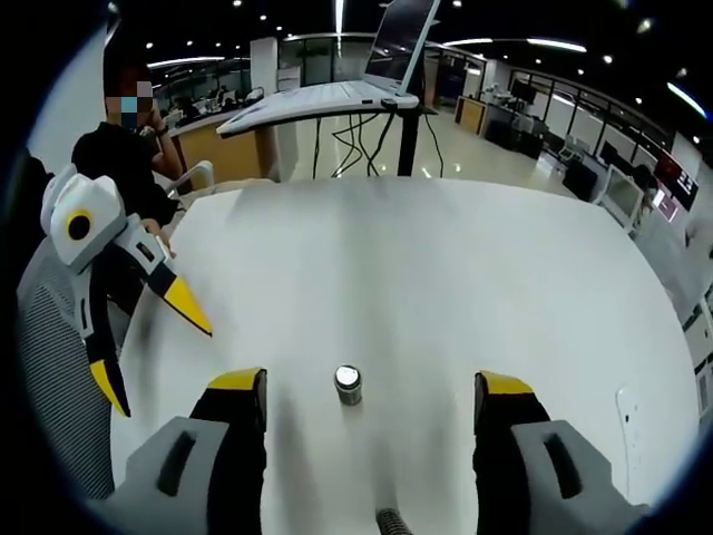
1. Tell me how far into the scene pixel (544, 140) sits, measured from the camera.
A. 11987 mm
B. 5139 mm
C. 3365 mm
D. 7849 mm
C. 3365 mm
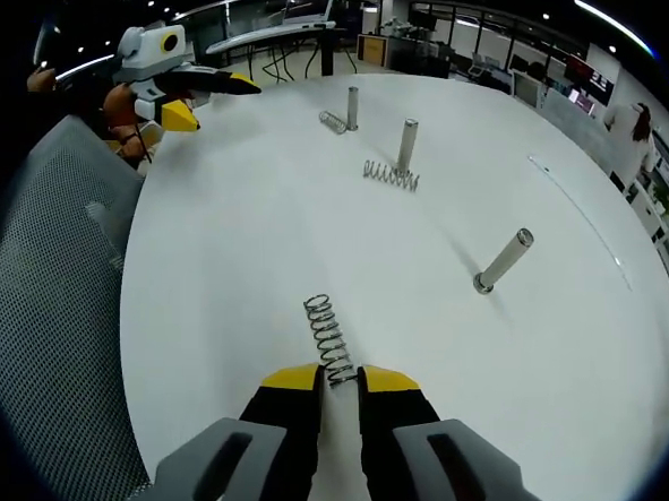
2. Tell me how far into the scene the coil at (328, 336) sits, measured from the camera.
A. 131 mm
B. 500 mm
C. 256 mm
A. 131 mm
